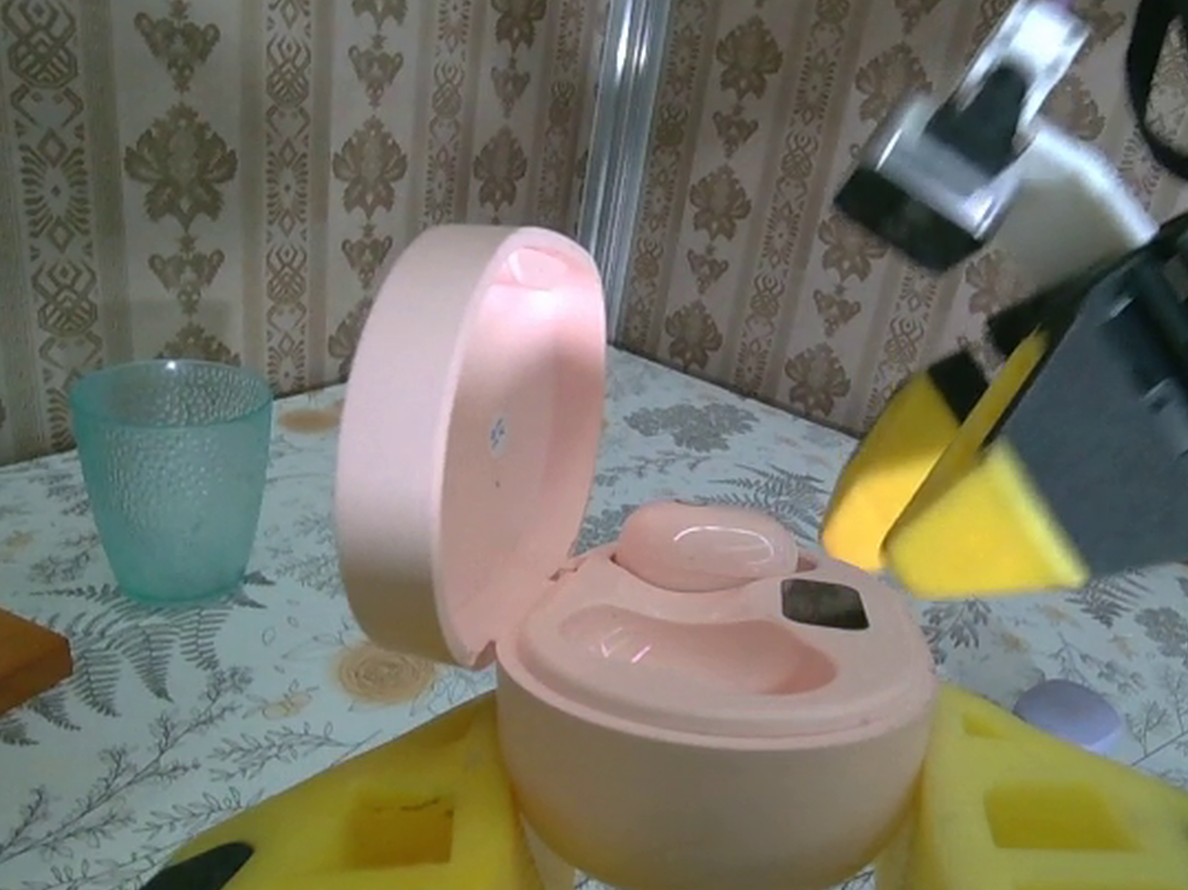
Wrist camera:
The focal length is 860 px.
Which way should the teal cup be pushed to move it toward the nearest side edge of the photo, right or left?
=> left
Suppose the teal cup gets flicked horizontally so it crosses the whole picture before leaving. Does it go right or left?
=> right
